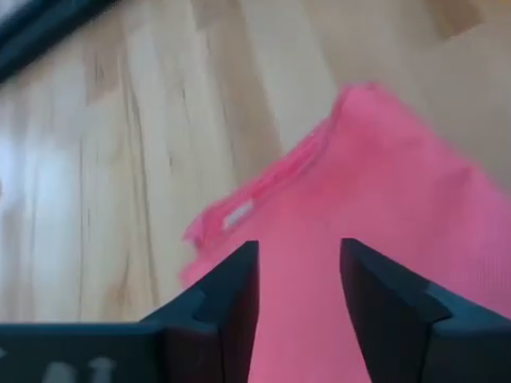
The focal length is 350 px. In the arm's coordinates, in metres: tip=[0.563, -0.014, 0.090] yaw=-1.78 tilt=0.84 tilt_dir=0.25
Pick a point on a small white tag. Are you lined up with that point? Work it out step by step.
Small white tag: at (240, 212)
Where the gripper would land if lowered vertically: (357, 286)
Gap right in the image ≈ -0.069 m
Gap up in the image ≈ 0.051 m
Image right, in the arm's axes = (cos(yaw), sin(yaw)) = (cos(-1.78), sin(-1.78)) = (-0.208, -0.978)
Image up, in the arm's axes = (-sin(yaw), cos(yaw)) = (0.978, -0.208)
Move = gap right · image right + gap up · image up = -0.069 · (-0.208, -0.978) + 0.051 · (0.978, -0.208) = (0.064, 0.057) m
Target = tip + move = (0.563, -0.014) + (0.064, 0.057) = (0.627, 0.043) m
Length of the move = √(0.064² + 0.057²) = 0.086 m
Lined up (within 0.02 m)? 0.086 ≥ 0.02, so no
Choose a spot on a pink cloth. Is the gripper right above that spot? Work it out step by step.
Pink cloth: at (373, 184)
Where the gripper would land if lowered vertically: (357, 286)
Gap right in the image ≈ 0.015 m
Gap up in the image ≈ 0.054 m
Image right, in the arm's axes = (cos(yaw), sin(yaw)) = (cos(-1.78), sin(-1.78)) = (-0.208, -0.978)
Image up, in the arm's axes = (-sin(yaw), cos(yaw)) = (0.978, -0.208)
Move = gap right · image right + gap up · image up = 0.015 · (-0.208, -0.978) + 0.054 · (0.978, -0.208) = (0.050, -0.026) m
Target = tip + move = (0.563, -0.014) + (0.050, -0.026) = (0.613, -0.040) m
Length of the move = √(0.050² + (-0.026)²) = 0.056 m
Lined up (within 0.02 m)? 0.056 ≥ 0.02, so no
